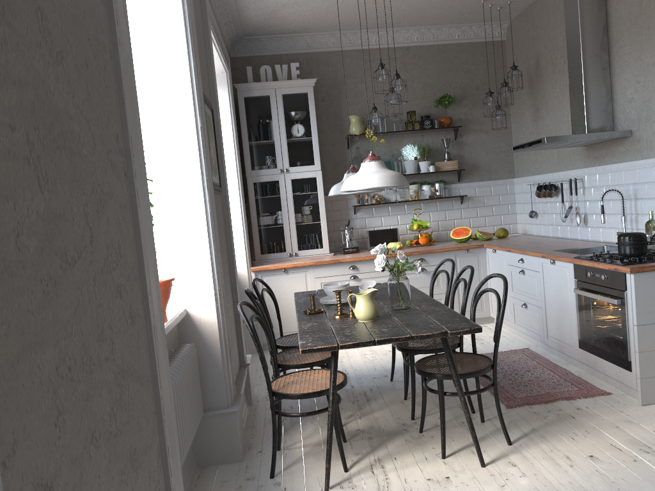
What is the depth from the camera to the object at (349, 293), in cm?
329.0
